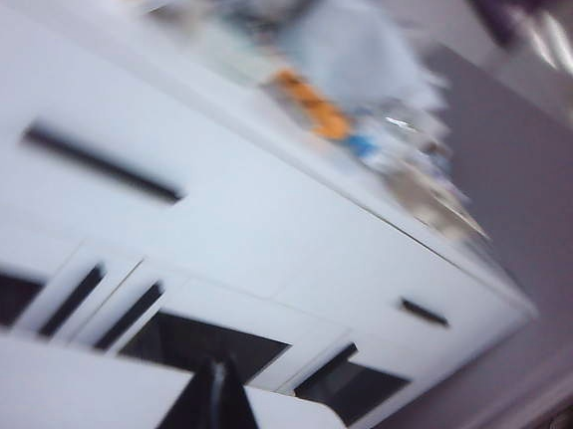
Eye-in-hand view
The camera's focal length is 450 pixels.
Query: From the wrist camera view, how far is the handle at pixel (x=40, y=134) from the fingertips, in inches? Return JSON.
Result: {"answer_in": 12.7}
